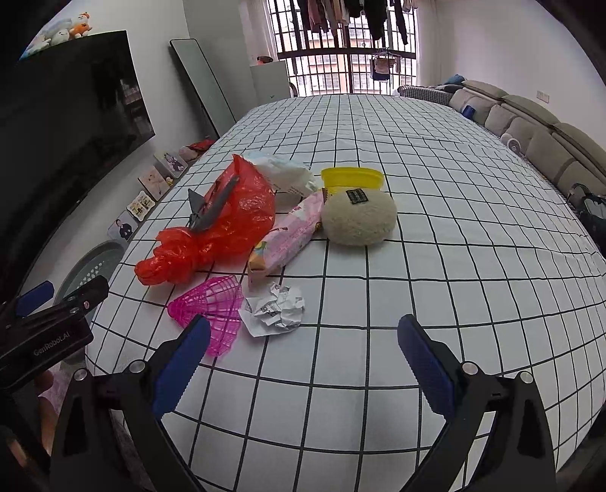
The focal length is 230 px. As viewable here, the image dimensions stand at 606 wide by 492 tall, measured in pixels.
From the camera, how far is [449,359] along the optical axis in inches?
2.66

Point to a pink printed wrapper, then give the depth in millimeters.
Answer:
[288, 235], 210 millimeters

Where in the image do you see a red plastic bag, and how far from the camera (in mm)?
(227, 231), 207 mm

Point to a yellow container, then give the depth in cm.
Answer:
(352, 178), 22.6 cm

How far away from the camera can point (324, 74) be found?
292.3cm

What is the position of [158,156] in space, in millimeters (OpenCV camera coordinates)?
(-937, -658, 1181)

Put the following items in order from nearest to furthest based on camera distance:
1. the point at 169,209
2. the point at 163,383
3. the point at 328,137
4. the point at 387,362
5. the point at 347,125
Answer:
1. the point at 163,383
2. the point at 387,362
3. the point at 169,209
4. the point at 328,137
5. the point at 347,125

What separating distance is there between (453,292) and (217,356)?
207 millimetres

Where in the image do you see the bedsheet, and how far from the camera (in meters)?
(436, 235), 0.223 meters

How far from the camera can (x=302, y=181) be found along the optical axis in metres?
0.257

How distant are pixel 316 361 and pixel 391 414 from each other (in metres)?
0.067

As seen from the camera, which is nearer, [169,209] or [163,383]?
[163,383]

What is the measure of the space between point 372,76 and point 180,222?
3746 mm

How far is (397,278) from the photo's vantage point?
19.5 cm

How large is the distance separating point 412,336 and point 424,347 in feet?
0.040

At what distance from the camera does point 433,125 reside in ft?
1.630

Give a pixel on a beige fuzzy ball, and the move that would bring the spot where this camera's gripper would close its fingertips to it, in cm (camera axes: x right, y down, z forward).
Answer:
[358,218], offset (4.7, -7.2, 7.1)

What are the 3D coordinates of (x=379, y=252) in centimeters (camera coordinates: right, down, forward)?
(7.3, -0.6, 21.7)

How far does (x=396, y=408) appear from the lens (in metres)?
0.123

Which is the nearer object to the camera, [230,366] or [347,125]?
[230,366]

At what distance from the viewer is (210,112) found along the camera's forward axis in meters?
1.562

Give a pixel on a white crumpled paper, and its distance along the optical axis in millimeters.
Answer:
(275, 310), 163 millimeters

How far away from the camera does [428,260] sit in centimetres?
20.2
